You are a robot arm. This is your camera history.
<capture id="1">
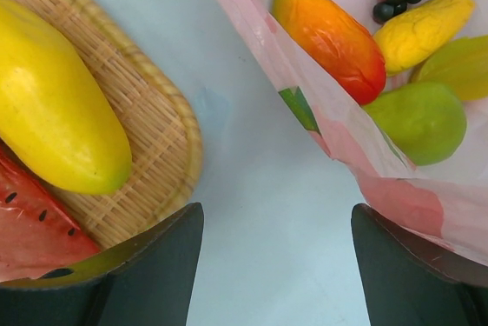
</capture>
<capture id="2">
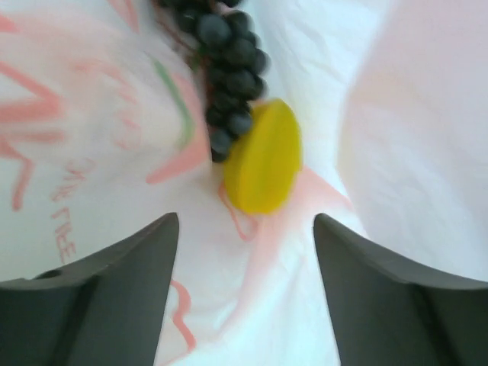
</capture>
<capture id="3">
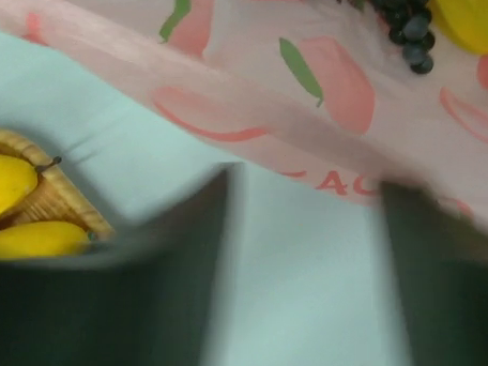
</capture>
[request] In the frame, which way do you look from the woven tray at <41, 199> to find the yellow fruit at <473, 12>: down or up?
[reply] up
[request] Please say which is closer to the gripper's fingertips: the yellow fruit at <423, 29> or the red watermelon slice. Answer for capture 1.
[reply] red watermelon slice
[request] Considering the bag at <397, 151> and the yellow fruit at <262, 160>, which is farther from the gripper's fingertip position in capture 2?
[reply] bag
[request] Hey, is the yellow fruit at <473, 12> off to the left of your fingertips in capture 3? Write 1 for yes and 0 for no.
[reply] 0
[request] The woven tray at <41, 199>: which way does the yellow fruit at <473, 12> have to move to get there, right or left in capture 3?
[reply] left
